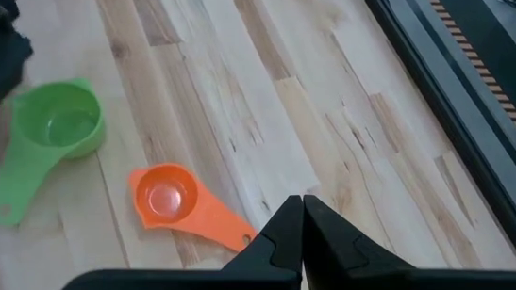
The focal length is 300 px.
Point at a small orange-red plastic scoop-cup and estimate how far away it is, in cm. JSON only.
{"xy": [177, 205], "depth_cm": 30.8}
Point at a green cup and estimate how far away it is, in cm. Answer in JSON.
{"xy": [58, 126], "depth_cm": 31.2}
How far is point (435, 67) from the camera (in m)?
1.824
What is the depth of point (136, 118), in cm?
33.7
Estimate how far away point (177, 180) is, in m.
0.307
